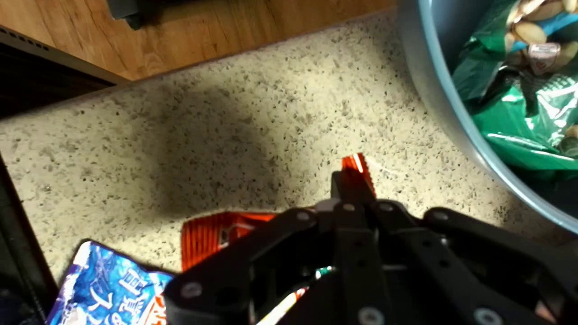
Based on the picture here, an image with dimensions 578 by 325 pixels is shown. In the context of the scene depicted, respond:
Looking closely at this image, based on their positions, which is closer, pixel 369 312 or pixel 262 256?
pixel 369 312

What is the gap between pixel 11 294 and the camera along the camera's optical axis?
0.724ft

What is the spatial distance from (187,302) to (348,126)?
0.703 ft

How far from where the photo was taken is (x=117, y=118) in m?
0.250

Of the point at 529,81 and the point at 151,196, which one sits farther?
the point at 151,196

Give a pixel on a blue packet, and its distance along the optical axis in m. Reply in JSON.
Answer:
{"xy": [115, 284], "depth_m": 0.249}

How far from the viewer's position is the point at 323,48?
0.265 metres

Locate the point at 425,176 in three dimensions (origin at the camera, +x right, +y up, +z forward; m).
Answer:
(0.116, -0.012, 0.285)

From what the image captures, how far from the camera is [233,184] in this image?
0.869ft

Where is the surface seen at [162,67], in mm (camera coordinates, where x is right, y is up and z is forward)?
(-404, 300, 1042)

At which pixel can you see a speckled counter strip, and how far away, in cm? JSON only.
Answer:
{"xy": [316, 112], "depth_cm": 26.8}

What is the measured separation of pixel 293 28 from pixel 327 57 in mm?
880

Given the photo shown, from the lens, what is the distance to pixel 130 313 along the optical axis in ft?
0.814

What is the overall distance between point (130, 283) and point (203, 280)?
200mm

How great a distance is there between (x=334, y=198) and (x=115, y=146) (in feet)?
0.601

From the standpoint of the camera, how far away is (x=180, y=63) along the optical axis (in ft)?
3.433

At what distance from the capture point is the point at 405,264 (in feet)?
0.327

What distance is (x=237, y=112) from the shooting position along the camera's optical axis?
10.26 inches

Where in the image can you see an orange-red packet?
(203,239)

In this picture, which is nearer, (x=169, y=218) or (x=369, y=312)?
(x=369, y=312)

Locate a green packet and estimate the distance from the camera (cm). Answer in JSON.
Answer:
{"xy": [528, 136], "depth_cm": 18.7}
